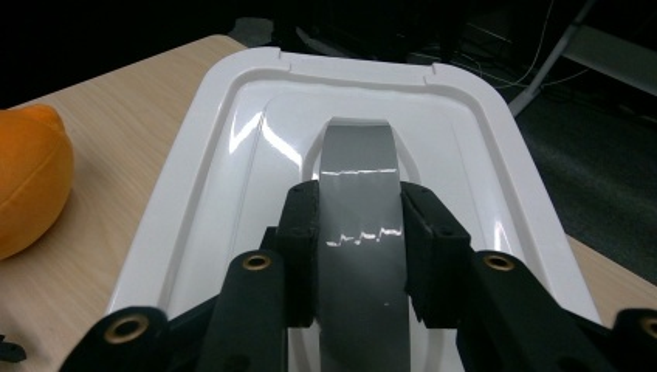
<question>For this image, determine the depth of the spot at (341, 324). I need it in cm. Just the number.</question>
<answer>8</answer>
